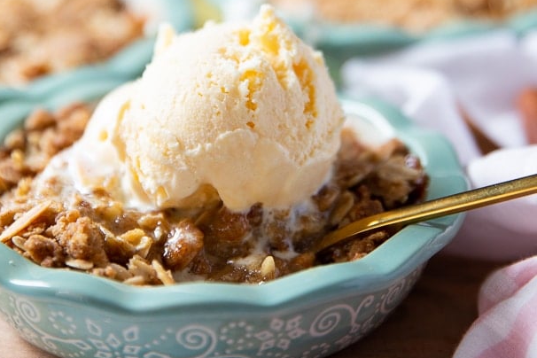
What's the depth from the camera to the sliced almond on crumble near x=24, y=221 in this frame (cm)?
37.2 cm
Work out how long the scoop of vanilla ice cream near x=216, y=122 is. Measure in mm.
70 mm
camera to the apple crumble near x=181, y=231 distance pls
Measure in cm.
37.1 cm
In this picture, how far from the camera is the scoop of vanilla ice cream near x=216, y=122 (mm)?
376 mm
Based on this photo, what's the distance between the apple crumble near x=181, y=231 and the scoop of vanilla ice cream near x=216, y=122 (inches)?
1.2 in
